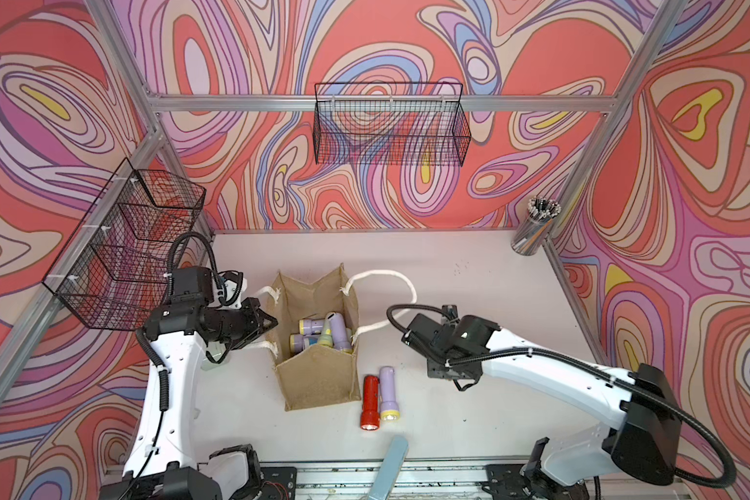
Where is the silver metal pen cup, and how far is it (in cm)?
(541, 212), 103.0 cm
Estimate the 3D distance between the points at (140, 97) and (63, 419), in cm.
73.0
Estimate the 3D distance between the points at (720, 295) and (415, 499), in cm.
70.9
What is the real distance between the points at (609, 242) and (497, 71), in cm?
53.9
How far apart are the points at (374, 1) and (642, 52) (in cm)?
62.1
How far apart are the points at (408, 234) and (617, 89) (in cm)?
68.4
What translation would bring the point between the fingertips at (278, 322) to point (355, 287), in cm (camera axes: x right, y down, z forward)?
16.1, -7.1, 3.7
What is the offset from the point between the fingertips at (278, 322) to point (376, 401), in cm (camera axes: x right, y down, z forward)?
21.1, 20.2, 8.8
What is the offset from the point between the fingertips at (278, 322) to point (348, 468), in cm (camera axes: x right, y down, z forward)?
14.7, 32.7, 3.0
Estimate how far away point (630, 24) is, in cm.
79.8
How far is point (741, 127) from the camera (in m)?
0.62
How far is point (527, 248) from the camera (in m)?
1.14
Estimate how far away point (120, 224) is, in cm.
78.2
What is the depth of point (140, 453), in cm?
39.9
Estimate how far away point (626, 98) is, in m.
0.88
